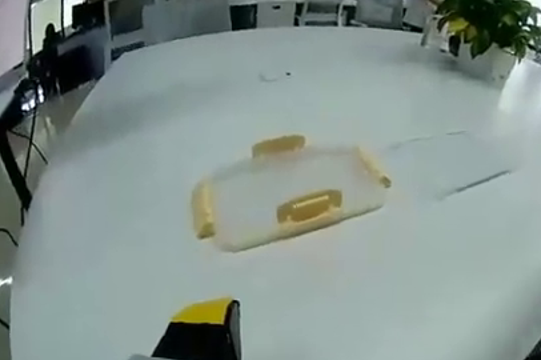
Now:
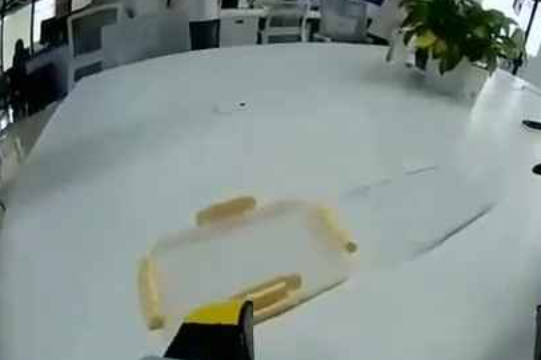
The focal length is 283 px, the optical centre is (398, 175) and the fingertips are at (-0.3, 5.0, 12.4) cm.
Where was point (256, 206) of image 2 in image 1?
[305, 144]
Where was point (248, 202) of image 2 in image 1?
[298, 139]
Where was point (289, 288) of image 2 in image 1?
[331, 204]
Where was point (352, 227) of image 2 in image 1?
[387, 169]
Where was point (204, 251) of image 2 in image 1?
[256, 177]
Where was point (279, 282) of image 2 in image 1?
[323, 194]
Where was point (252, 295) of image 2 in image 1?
[297, 204]
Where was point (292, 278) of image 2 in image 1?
[335, 192]
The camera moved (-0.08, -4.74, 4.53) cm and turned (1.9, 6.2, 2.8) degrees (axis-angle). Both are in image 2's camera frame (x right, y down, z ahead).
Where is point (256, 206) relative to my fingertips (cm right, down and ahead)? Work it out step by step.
Match in image 1: (305, 144)
Lens distortion: noticeable, but triangulation still works here
Without the rotation = (305, 144) rotated by (-1.9, -6.2, -2.8) degrees = (269, 158)
Parallax in y = 158 - 206 = -48 px
Pixels from centre = 158 - 175 = -17 px
Depth = (focal length * move down - pixels from centre * move ahead) / parallax = (283 * (-4.74) - (-17) * 4.53) / (-48) = (-1341.42 - (-77.01)) / (-48) = -1264.41 / (-48) = 26.3 cm
Right of the camera ≈ -14.6 cm
Down from the camera ≈ 3.1 cm
From the fingertips = (right, down, depth) - fingertips = (-14.6, 3.1, 26.3) - (-0.3, 5.0, 12.4) = (-14.3, -1.9, 13.9) cm
Between the fingers? no
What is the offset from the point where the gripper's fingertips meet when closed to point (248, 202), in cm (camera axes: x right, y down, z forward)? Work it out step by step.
Match in image 1: (298, 139)
Lens distortion: too large to triangulate
Depth by eye ≈ 23.5 cm
Right of the camera ≈ -13.9 cm
Down from the camera ≈ 2.4 cm
From the fingertips = (right, down, depth) - fingertips = (-13.9, 2.4, 23.5) - (-0.3, 5.0, 12.4) = (-13.6, -2.6, 11.1) cm
Between the fingers? no
